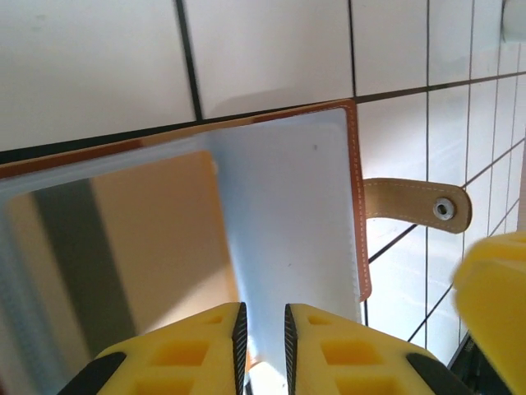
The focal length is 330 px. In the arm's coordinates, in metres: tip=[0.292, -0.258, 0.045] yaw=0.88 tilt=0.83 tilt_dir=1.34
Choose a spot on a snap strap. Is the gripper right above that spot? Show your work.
Snap strap: pixel (415, 206)
Where the gripper would land: (216, 293)
Gap right in the image ≈ 0.091 m
Gap up in the image ≈ 0.023 m
Image right, in the arm's axes = (cos(yaw), sin(yaw)) = (cos(0.88), sin(0.88)) = (0.637, 0.771)
Image up, in the arm's axes = (-sin(yaw), cos(yaw)) = (-0.771, 0.637)
Move = gap right × image right + gap up × image up = 0.091 × (0.637, 0.771) + 0.023 × (-0.771, 0.637) = (0.040, 0.085) m
Goal = tip + move = (0.292, -0.258) + (0.040, 0.085) = (0.332, -0.173) m
Length of the move = √(0.040² + 0.085²) = 0.094 m
Lined up (within 0.02 m)? 0.094 ≥ 0.02, so no
